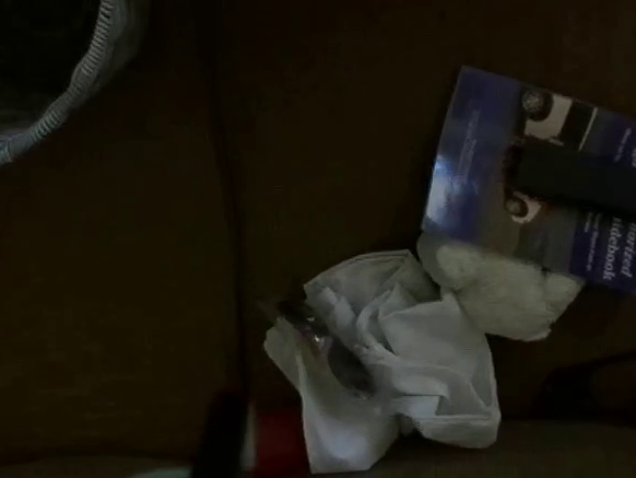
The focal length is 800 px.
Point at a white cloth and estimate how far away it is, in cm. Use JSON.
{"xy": [375, 298], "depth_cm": 76.6}
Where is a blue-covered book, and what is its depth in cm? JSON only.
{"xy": [593, 245], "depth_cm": 73.4}
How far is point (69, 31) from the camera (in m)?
0.74
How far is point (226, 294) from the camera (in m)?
0.82
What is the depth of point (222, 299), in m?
0.82
